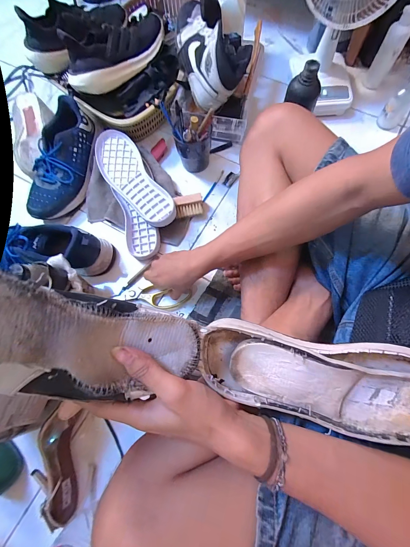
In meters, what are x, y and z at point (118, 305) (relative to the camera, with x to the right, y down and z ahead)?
(-0.077, 0.028, 0.227)

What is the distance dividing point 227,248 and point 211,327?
16.2cm

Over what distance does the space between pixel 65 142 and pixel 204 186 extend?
0.321m

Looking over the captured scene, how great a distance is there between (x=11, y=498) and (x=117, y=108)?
0.811m

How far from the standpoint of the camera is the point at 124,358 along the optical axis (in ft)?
0.691

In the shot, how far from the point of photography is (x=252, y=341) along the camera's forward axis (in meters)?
0.269

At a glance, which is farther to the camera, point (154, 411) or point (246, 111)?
point (246, 111)

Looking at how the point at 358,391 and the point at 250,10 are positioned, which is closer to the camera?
the point at 358,391

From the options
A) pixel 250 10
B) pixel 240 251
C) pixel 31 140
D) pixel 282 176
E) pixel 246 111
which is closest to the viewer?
pixel 240 251

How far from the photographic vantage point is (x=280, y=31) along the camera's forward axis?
776 millimetres

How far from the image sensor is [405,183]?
0.245 meters

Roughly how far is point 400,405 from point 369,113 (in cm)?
71.9

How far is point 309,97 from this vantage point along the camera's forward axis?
528 millimetres

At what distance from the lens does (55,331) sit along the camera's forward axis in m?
0.177

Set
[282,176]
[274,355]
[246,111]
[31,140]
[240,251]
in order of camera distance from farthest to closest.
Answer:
[31,140], [246,111], [282,176], [240,251], [274,355]

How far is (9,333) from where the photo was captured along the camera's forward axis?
15.8 cm

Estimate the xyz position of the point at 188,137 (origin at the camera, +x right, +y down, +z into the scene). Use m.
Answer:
(-0.034, -0.280, 0.533)

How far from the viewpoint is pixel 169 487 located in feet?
0.814

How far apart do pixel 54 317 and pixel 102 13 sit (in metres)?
0.764

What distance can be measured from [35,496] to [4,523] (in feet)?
0.188

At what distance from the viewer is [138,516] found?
0.230 m

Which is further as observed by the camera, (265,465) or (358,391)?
(358,391)

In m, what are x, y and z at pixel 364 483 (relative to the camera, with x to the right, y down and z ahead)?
(0.141, 0.185, 0.228)
